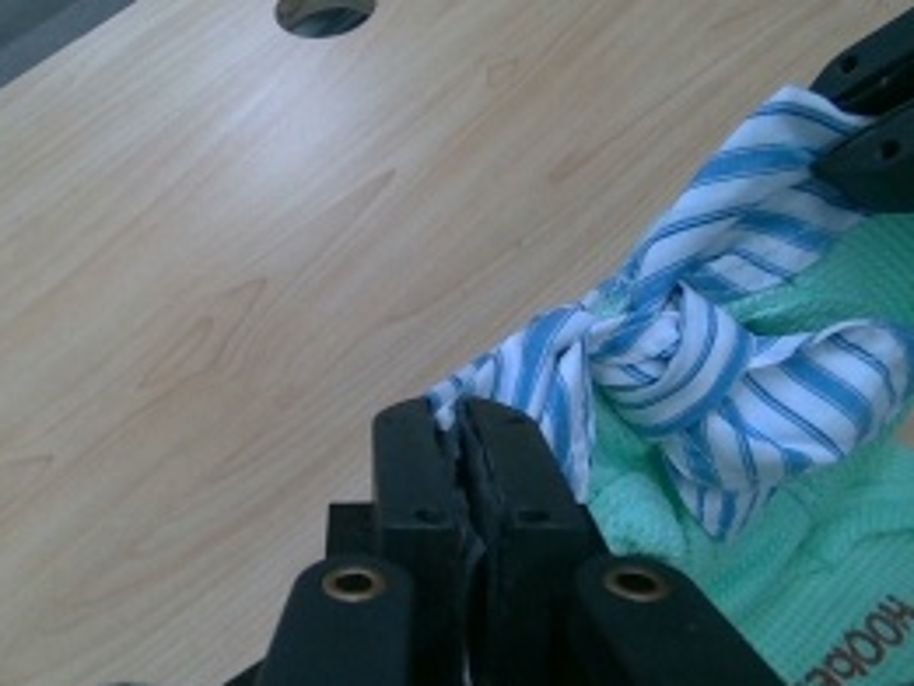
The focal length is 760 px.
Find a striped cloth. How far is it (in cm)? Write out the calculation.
Position in the image: (758, 407)
Edge pixels: (635, 252), (817, 464)
Apparent size = √((817 - 635)² + (464 - 252)²) = 279 px
True size ≈ 5.0 cm
Depth = focal length · true size / apparent size = 760 · 5.0 / 279 = 13.6 cm
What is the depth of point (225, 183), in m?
0.311
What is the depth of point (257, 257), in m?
0.291
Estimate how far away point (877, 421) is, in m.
0.133
